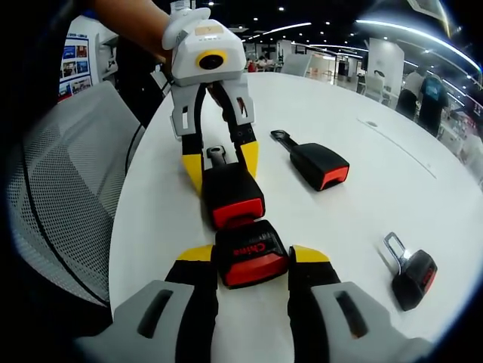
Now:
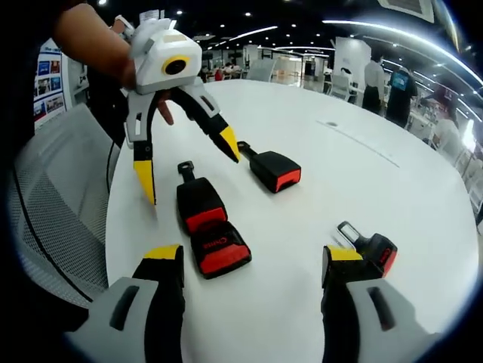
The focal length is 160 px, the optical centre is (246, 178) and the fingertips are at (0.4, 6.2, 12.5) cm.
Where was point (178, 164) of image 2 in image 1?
[207, 148]
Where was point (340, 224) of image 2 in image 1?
[387, 235]
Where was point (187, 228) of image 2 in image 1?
[213, 221]
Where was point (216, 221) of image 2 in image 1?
[252, 217]
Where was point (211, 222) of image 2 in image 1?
[245, 217]
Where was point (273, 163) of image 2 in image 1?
[319, 157]
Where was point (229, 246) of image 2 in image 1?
[267, 255]
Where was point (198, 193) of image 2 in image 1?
[230, 181]
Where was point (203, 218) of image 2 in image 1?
[235, 211]
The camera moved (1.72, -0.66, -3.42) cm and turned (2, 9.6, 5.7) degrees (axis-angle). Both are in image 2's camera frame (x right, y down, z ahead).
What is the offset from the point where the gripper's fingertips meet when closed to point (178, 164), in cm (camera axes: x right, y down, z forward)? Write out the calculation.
Same point in image 1: (207, 148)
Lens distortion: small
Corrected for the turn = (207, 148) rotated by (-2, -9.6, -5.7) degrees = (175, 158)
Parallax in y = 158 − 164 = -6 px, too small to triangulate
Depth by eye ≈ 28.7 cm
Right of the camera ≈ -13.1 cm
Down from the camera ≈ -2.7 cm
From the fingertips = (right, down, depth) − fingertips = (-13.1, -2.7, 28.7) − (0.4, 6.2, 12.5) = (-13.5, -8.9, 16.2) cm
If I closed now, would that point be between the fingertips? no
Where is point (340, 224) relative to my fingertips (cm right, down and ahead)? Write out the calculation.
Same point in image 1: (387, 235)
Lens distortion: too large to triangulate
Depth by eye ≈ 17.2 cm
Right of the camera ≈ 11.9 cm
Down from the camera ≈ 5.8 cm
From the fingertips = (right, down, depth) − fingertips = (11.9, 5.8, 17.2) − (0.4, 6.2, 12.5) = (11.5, -0.4, 4.7) cm
If I closed now, would that point be between the fingertips? no
